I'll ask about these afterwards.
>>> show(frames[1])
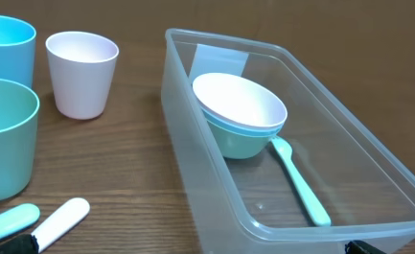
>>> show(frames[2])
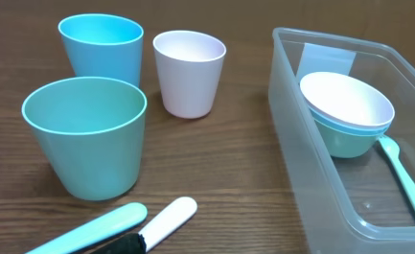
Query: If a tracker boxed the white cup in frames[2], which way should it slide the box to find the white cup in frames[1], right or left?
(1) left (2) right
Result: 1
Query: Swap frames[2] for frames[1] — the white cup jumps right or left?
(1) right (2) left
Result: 2
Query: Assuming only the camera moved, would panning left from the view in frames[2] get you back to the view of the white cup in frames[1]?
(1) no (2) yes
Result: 1
